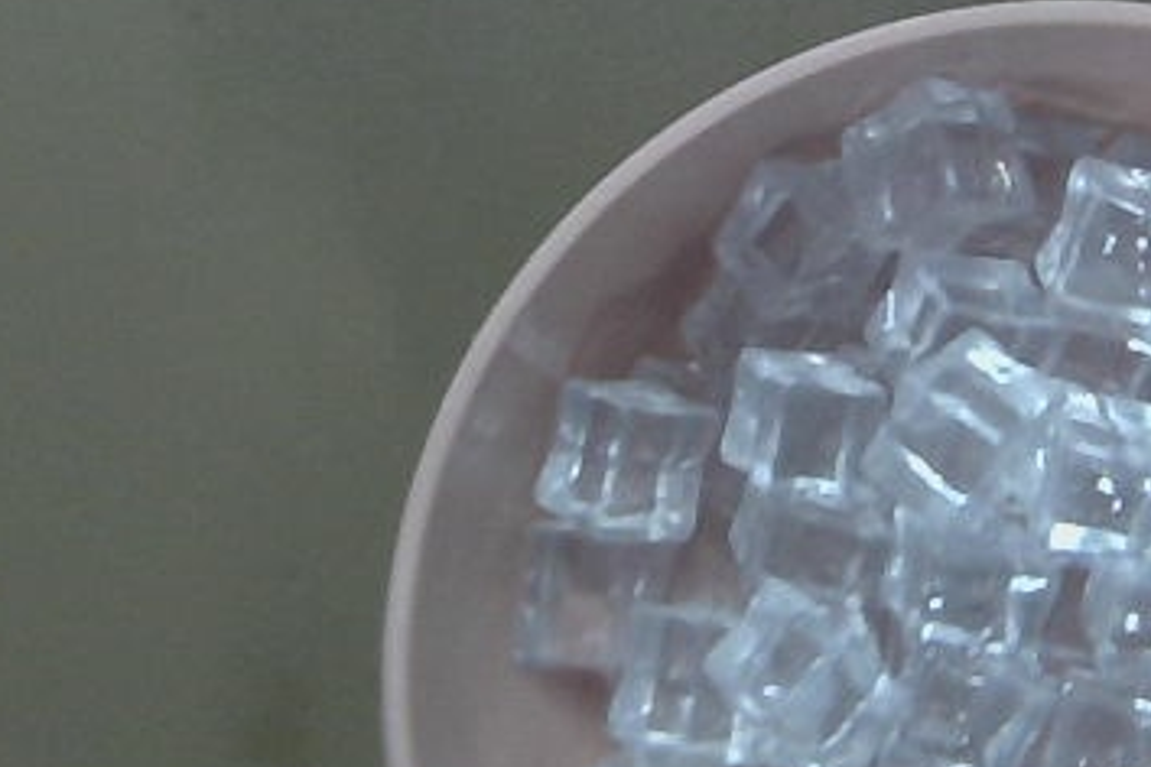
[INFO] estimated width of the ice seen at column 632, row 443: 0.027 m
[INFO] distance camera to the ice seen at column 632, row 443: 0.256 m
